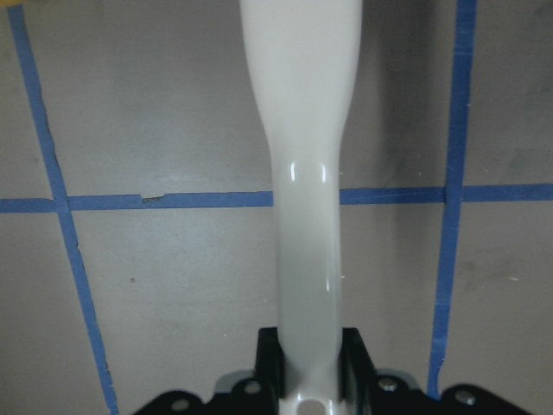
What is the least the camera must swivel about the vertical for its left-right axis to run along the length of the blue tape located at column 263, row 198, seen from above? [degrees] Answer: 3
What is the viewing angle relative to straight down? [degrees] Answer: 21
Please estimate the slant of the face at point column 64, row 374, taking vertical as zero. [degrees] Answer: 90
